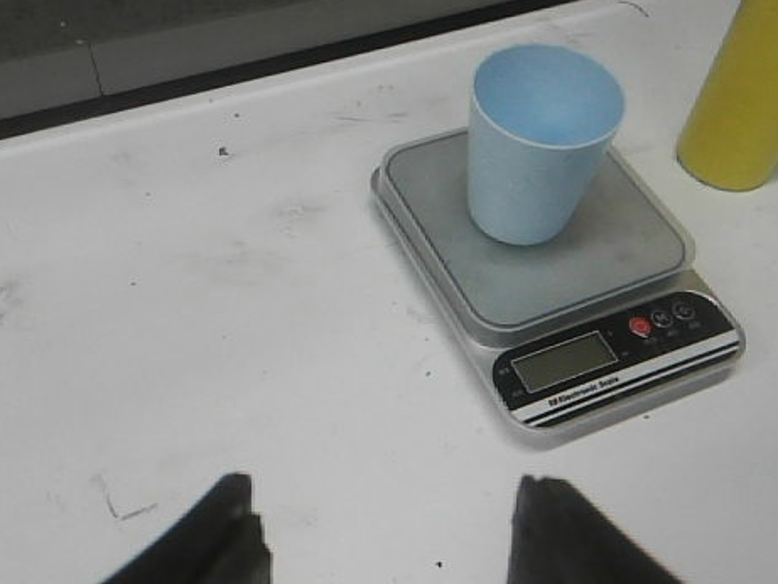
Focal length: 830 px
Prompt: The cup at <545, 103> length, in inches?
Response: 4

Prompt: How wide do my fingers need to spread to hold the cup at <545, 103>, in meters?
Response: 0.07

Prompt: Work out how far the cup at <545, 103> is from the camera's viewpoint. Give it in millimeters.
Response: 435

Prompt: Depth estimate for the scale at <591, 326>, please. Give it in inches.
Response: 17

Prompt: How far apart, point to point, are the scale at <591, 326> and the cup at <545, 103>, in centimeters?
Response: 12

